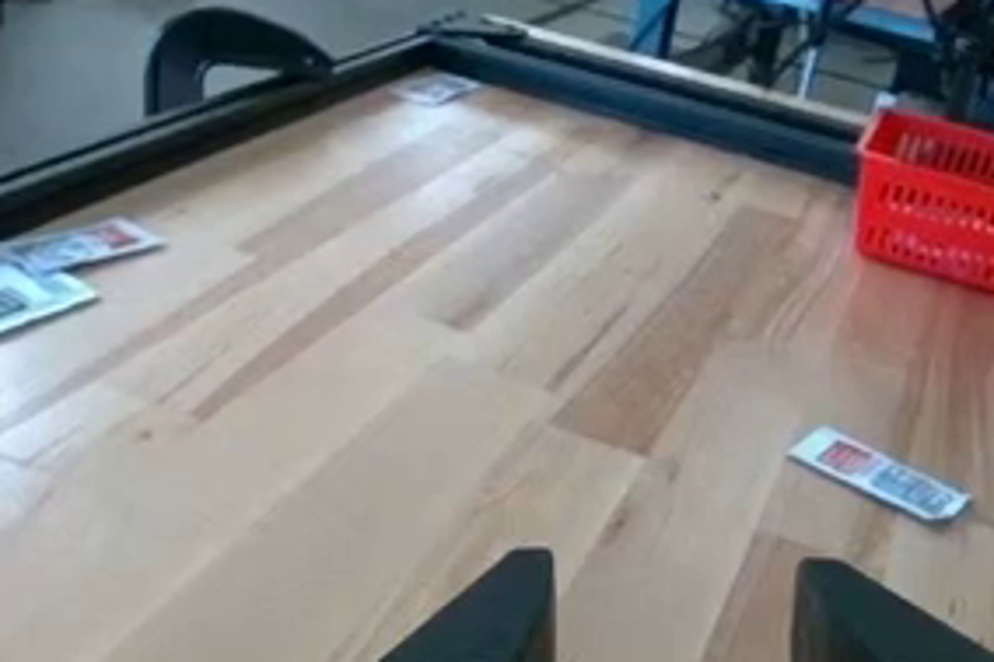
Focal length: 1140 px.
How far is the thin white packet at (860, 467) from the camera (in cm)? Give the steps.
Physical size ~ 6.1 cm
Edges: (802, 438), (952, 513)
Size in pixels = sqrt((952 - 802)**2 + (513 - 438)**2) = 168 px
Distance from the camera = focal length * physical size / size in pixels = 1140 * 6.1 / 168 = 41.4 cm
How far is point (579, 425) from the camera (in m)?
0.416
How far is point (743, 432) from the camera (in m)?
0.430
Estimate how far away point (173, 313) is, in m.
0.435
